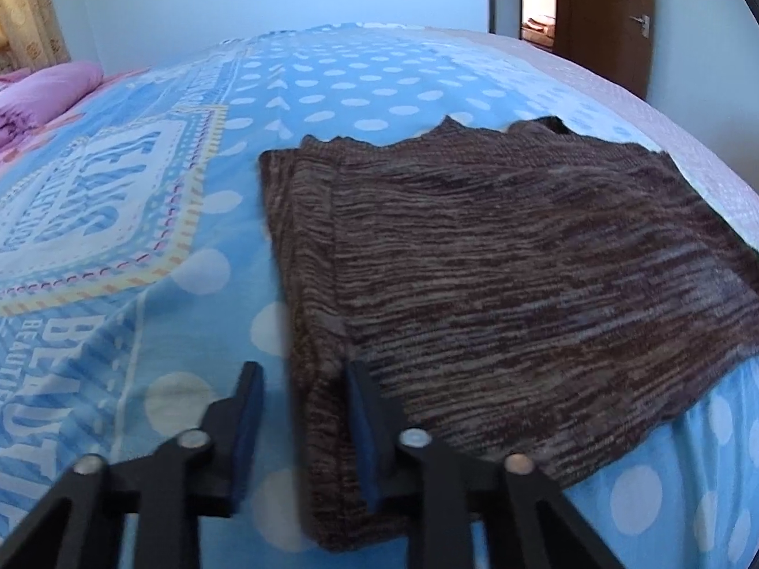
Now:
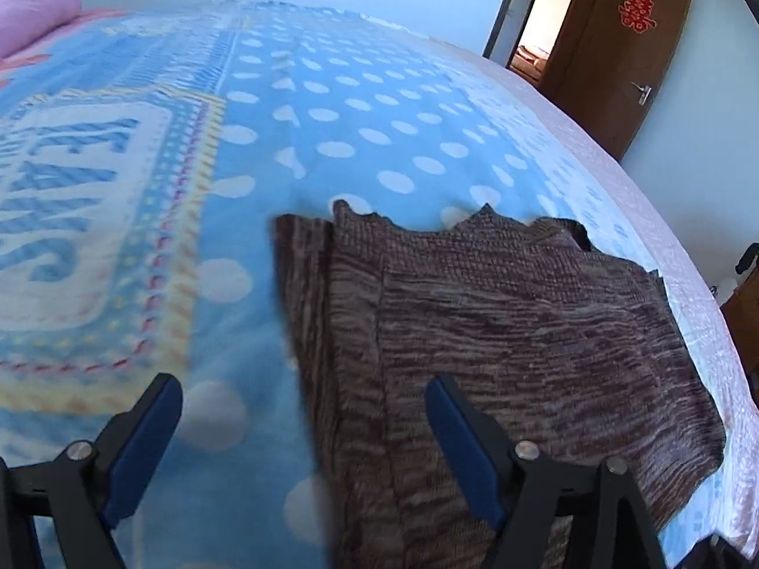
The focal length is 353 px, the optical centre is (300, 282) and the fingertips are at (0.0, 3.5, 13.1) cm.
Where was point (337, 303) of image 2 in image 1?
[296, 182]
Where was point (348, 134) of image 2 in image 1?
[331, 105]
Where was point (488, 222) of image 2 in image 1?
[449, 128]
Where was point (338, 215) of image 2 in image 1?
[304, 142]
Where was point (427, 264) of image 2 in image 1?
[383, 157]
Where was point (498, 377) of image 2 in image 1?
[457, 216]
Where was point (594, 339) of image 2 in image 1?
[570, 183]
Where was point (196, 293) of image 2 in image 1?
[201, 212]
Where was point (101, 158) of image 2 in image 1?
[134, 160]
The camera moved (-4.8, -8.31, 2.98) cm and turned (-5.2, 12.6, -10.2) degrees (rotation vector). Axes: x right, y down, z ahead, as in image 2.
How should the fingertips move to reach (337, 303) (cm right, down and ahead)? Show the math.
Same point in image 1: (296, 182)
Lens distortion: small
With the camera's turn undone = (296, 182) rotated by (5.2, -12.6, 10.2) degrees = (238, 138)
Shift in y = 138 - 303 = -165 px
Pixels from centre = 138 - 282 = -144 px
Depth = (focal length * move down - pixels from centre * move ahead) / shift = (353 * (-8.31) - (-144) * 2.98) / (-165) = (-2933.43 - (-429.12)) / (-165) = -2504.31 / (-165) = 15.2 cm
Right of the camera = (x - centre x) * depth / focal length = (337 - 300) * 15.2 / 353 = 1.6 cm
Down from the camera = (y - centre y) * depth / focal length = (303 - 282) * 15.2 / 353 = 0.9 cm
From the fingertips = (right, down, depth) - fingertips = (1.6, 0.9, 15.2) - (0.0, 3.5, 13.1) = (1.6, -2.6, 2.1) cm
If I closed now, would that point be between the fingertips? no
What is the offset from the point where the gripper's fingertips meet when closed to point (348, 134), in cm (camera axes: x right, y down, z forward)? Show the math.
Same point in image 1: (331, 105)
Lens distortion: too large to triangulate
Depth ≈ 29.6 cm
Right of the camera ≈ 4.4 cm
Down from the camera ≈ -13.4 cm
From the fingertips = (right, down, depth) - fingertips = (4.4, -13.4, 29.6) - (0.0, 3.5, 13.1) = (4.4, -16.9, 16.5) cm
If I closed now, would that point be between the fingertips? no
